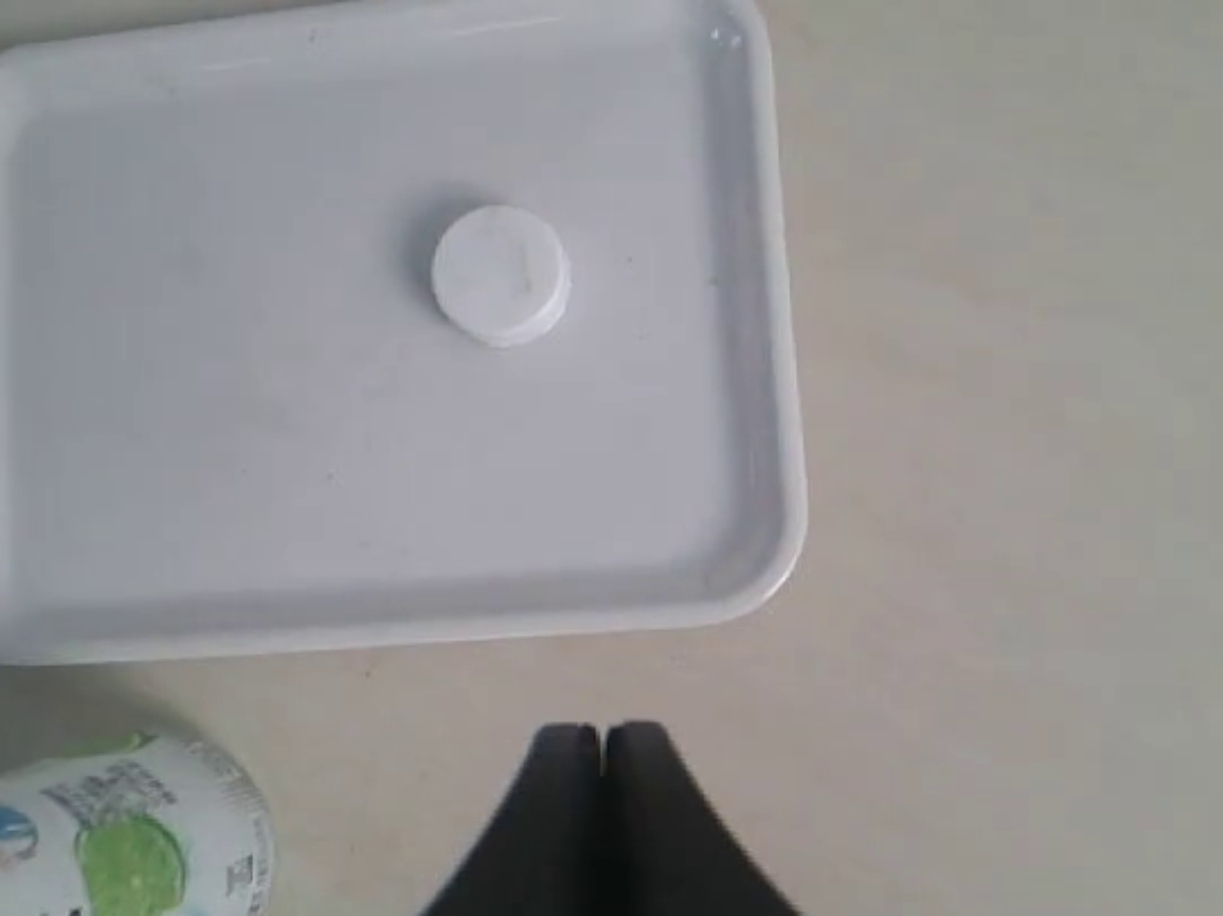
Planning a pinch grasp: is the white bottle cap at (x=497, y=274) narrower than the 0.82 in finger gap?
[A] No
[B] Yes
A
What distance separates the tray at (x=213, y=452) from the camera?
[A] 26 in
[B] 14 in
B
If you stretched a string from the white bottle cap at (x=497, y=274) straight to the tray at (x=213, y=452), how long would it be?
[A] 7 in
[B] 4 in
B
